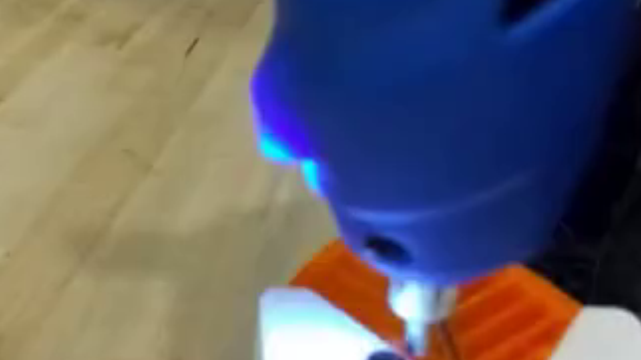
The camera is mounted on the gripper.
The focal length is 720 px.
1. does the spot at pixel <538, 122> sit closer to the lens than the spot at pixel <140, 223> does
Yes.
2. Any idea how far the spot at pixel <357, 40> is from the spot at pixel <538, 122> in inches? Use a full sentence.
The vector from the spot at pixel <357, 40> to the spot at pixel <538, 122> has a length of 1.2 inches.
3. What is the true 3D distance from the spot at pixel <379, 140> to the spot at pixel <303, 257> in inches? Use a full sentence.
Going straight from the spot at pixel <379, 140> to the spot at pixel <303, 257> covers 13.2 inches.
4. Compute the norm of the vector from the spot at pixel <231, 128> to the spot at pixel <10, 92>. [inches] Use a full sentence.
distance from the spot at pixel <231, 128> to the spot at pixel <10, 92> is roughly 7.0 inches
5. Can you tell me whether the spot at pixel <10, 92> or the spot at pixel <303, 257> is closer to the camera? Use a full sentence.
Between the spot at pixel <10, 92> and the spot at pixel <303, 257>, the one closer to the camera is the spot at pixel <303, 257>.
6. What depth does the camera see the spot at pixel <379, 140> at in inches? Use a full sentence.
The estimated depth of the spot at pixel <379, 140> from the camera is 4.4 inches.
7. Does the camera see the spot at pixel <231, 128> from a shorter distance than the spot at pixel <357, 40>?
No.
